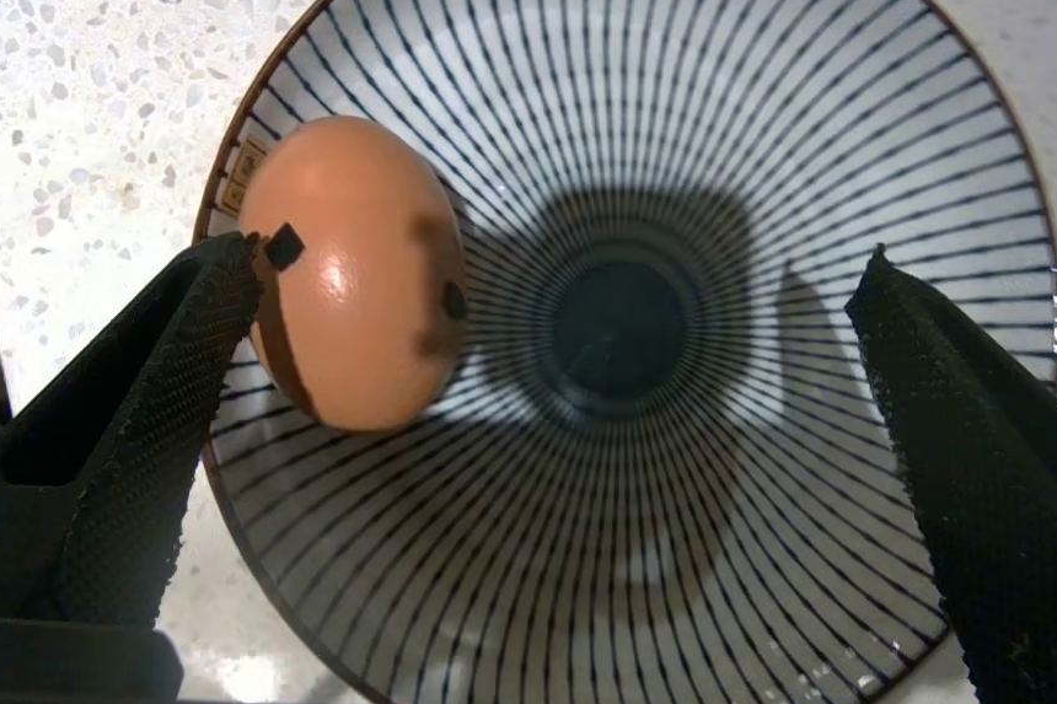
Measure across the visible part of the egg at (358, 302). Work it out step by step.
True size: about 5.7 cm
Endpoints: (338, 117), (373, 431)
Apparent size = sqrt((373 - 338)^2 + (431 - 117)^2) = 316 px
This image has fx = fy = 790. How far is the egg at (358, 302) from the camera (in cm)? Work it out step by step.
Distance from the camera = focal length * true size / apparent size = 790 * 5.7 / 316 = 14.2 cm
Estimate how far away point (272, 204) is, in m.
0.13
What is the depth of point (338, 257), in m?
0.13
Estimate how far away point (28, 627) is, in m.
0.06
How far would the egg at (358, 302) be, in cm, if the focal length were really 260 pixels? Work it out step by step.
Distance from the camera = focal length * true size / apparent size = 260 * 5.7 / 316 = 4.7 cm
